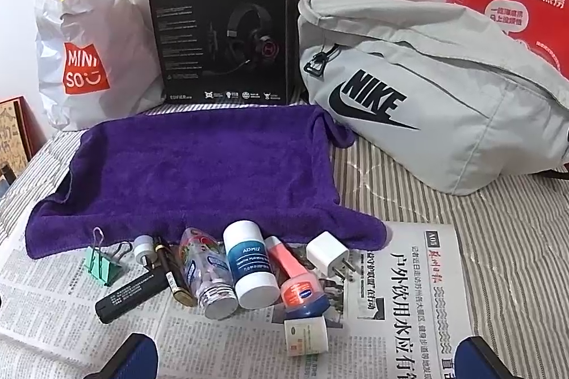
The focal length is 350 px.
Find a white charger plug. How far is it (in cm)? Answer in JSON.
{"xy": [328, 252], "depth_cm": 30.6}
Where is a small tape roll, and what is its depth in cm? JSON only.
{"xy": [306, 334], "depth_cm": 25.2}
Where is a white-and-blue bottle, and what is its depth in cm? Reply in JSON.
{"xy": [250, 263], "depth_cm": 28.5}
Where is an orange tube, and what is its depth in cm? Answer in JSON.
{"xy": [297, 283], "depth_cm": 28.1}
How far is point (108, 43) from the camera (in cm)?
38.3
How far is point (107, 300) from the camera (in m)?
0.281
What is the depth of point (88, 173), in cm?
39.3
